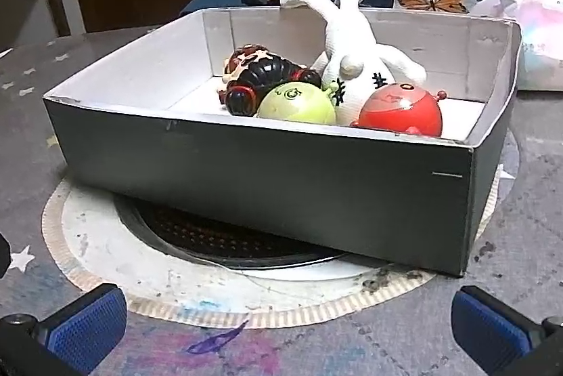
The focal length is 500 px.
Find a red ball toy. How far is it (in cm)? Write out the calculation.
Pixel: (404, 112)
Edges: (364, 103), (441, 112)
Apparent size = √((441 - 364)² + (112 - 103)²) = 78 px
Real size ≈ 4.4 cm
Distance = focal length · real size / apparent size = 500 · 4.4 / 78 = 28.2 cm
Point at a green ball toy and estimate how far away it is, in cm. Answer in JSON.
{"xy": [296, 103], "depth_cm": 29.5}
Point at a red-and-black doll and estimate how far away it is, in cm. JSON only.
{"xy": [255, 78], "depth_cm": 33.9}
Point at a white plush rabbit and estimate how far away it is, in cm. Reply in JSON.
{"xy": [350, 51], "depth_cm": 33.9}
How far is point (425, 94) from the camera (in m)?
0.272
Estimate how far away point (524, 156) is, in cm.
30.5
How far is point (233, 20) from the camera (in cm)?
43.5
